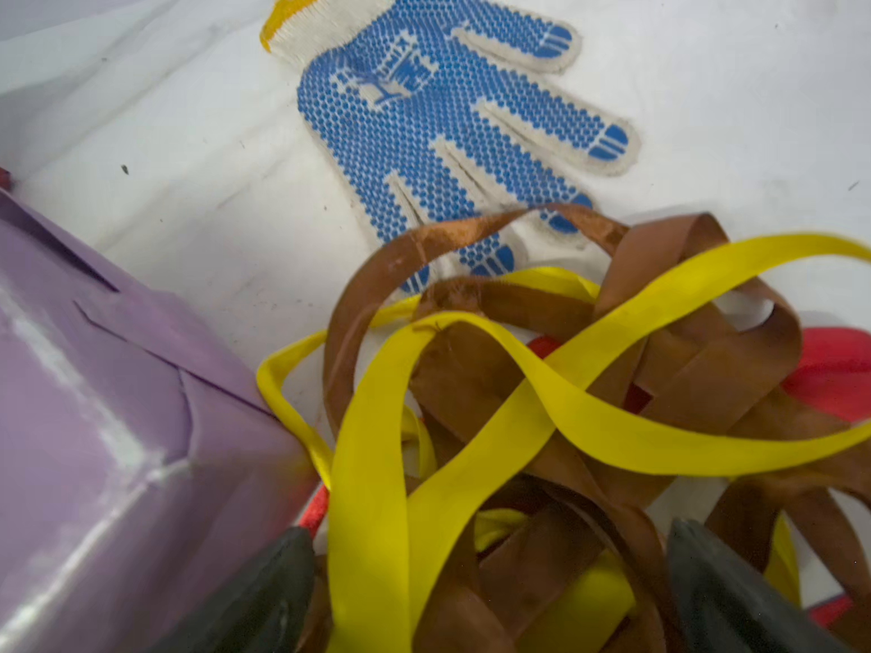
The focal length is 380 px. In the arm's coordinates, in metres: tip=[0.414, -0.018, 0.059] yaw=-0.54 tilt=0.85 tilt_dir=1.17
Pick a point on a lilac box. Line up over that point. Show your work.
Lilac box: at (71, 409)
Spot straight below the gripper: (500, 534)
Offset right in the picture: about -0.088 m
Offset up in the picture: about 0.026 m
Picture right, in the arm's axes = (cos(yaw), sin(yaw)) = (cos(-0.54), sin(-0.54)) = (0.858, -0.514)
Picture up, in the arm's axes = (-sin(yaw), cos(yaw)) = (0.514, 0.858)
Move = offset right * picture right + offset up * picture up = -0.088 * (0.858, -0.514) + 0.026 * (0.514, 0.858) = (-0.062, 0.068) m
Target = tip + move = (0.414, -0.018) + (-0.062, 0.068) = (0.352, 0.050) m
Length of the move = sqrt((-0.062)^2 + 0.068^2) = 0.092 m
Lined up already (within 0.02 m)? 0.092 >= 0.02, so no
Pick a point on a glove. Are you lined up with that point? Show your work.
Glove: at (456, 117)
Spot straight below the gripper: (500, 534)
Offset right in the picture: about -0.022 m
Offset up in the picture: about 0.173 m
Picture right, in the arm's axes = (cos(yaw), sin(yaw)) = (cos(-0.54), sin(-0.54)) = (0.858, -0.514)
Picture up, in the arm's axes = (-sin(yaw), cos(yaw)) = (0.514, 0.858)
Move = offset right * picture right + offset up * picture up = -0.022 * (0.858, -0.514) + 0.173 * (0.514, 0.858) = (0.070, 0.160) m
Target = tip + move = (0.414, -0.018) + (0.070, 0.160) = (0.484, 0.142) m
Length of the move = sqrt(0.070^2 + 0.160^2) = 0.175 m
Lined up (within 0.02 m)? 0.175 >= 0.02, so no
